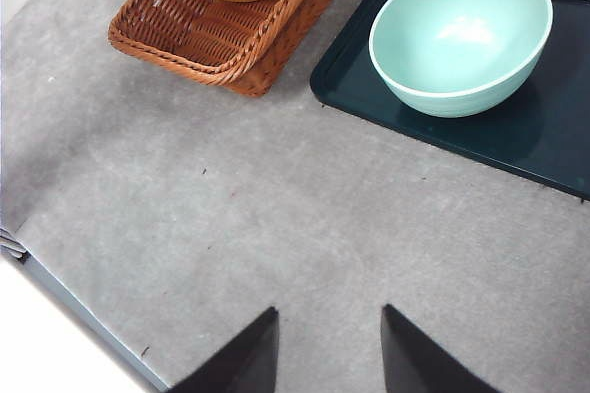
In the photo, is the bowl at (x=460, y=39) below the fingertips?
No
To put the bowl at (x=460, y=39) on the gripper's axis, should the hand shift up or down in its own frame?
Up
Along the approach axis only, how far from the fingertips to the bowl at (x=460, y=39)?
Approximately 28.1 cm
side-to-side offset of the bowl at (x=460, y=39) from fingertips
Right by 10.5 cm
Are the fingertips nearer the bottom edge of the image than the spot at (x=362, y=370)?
No
